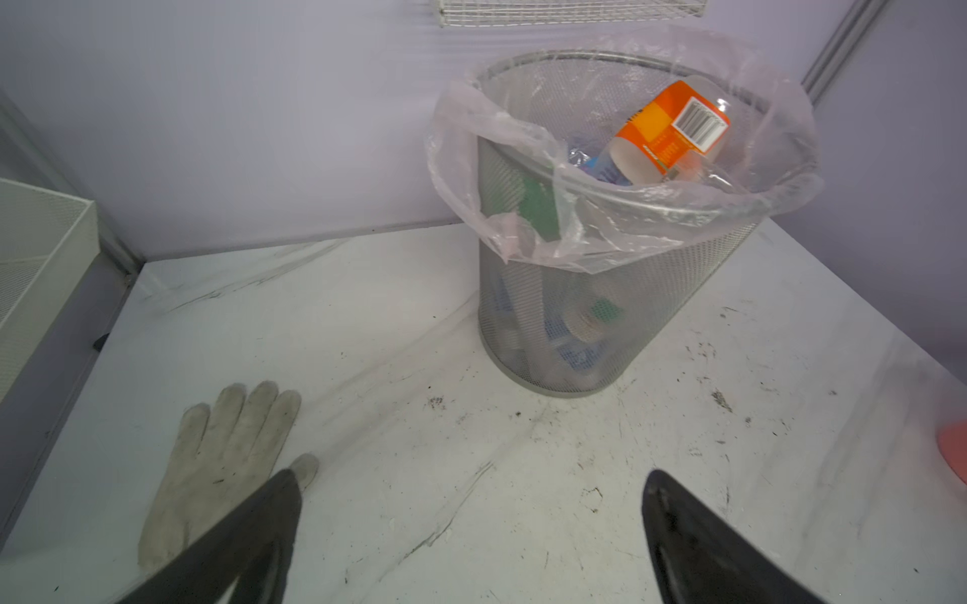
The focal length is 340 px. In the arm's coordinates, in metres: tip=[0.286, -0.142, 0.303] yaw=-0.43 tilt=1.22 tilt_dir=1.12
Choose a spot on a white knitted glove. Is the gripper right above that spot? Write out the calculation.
White knitted glove: at (226, 449)
Spot straight below the gripper: (456, 595)
Error right in the picture: about -0.249 m
Error up in the picture: about 0.115 m
Picture right, in the arm's axes = (cos(yaw), sin(yaw)) = (cos(-0.43), sin(-0.43)) = (0.909, -0.417)
Picture up, in the arm's axes = (-sin(yaw), cos(yaw)) = (0.417, 0.909)
Move = error right * picture right + error up * picture up = -0.249 * (0.909, -0.417) + 0.115 * (0.417, 0.909) = (-0.178, 0.208) m
Goal = tip + move = (0.286, -0.142) + (-0.178, 0.208) = (0.108, 0.066) m
Distance to move = sqrt((-0.178)^2 + 0.208^2) = 0.274 m
Lined up (within 0.02 m)? 0.274 >= 0.02, so no
